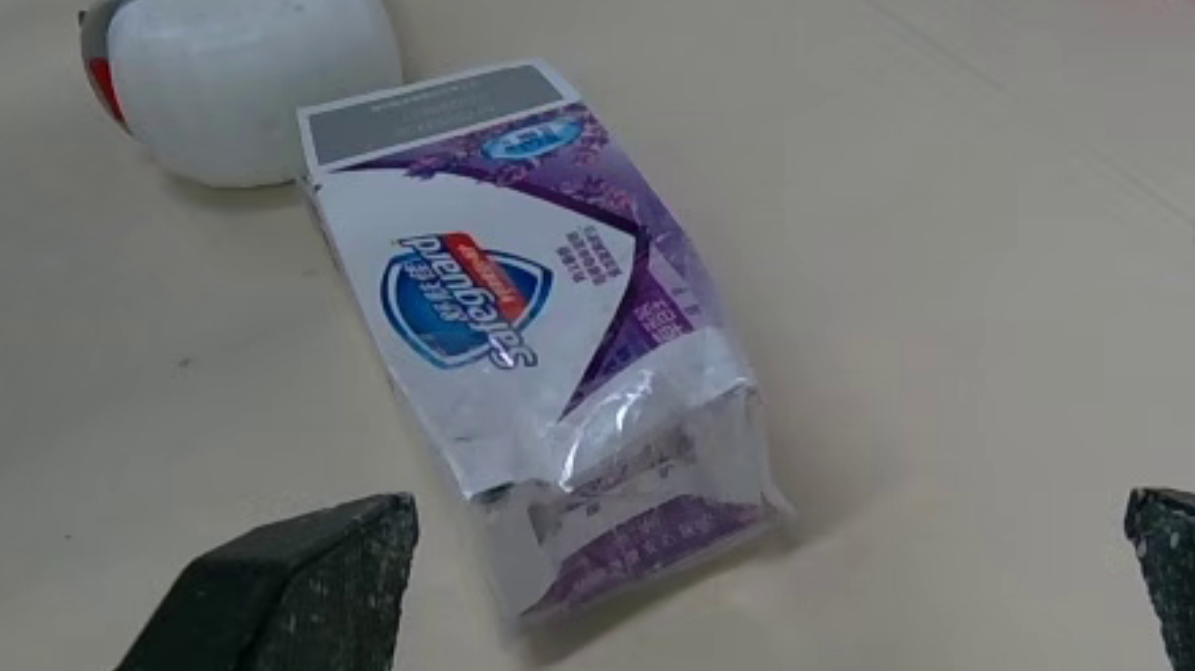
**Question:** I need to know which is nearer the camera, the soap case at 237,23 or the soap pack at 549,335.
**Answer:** The soap pack

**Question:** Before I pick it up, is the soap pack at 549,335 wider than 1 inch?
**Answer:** Yes

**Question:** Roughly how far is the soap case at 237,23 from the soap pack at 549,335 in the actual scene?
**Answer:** 4.8 inches

